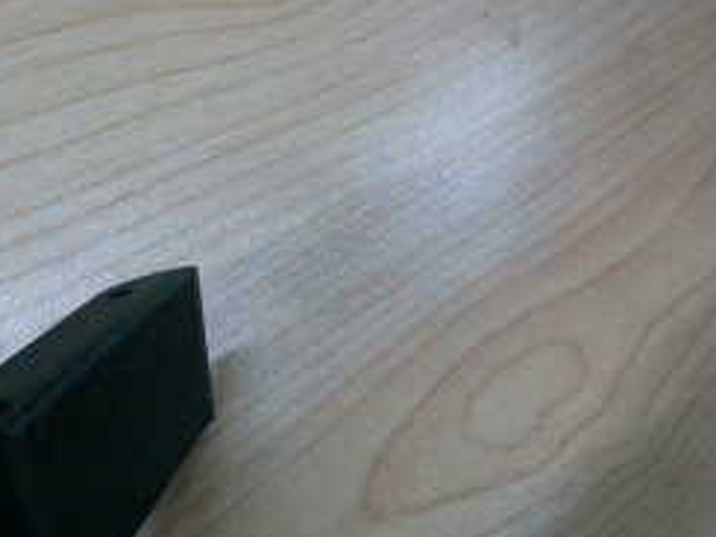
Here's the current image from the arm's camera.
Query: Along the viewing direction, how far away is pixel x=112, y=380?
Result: It's 7.0 cm away.
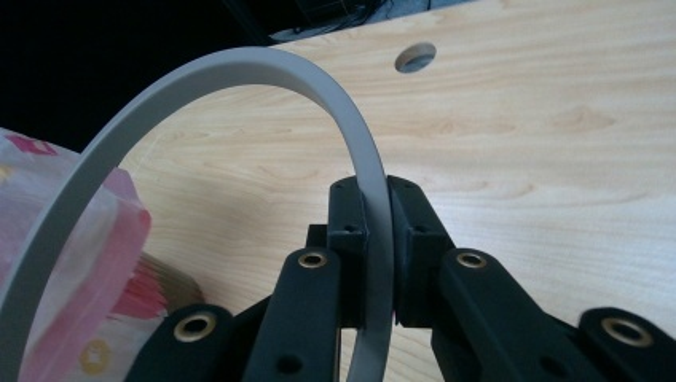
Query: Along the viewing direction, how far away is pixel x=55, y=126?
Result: It's 115.9 cm away.
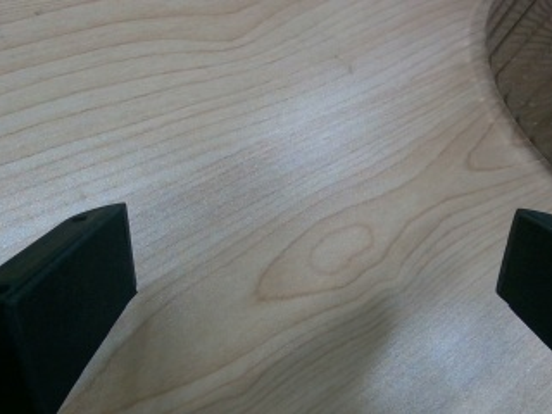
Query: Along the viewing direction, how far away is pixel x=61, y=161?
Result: It's 11.9 cm away.
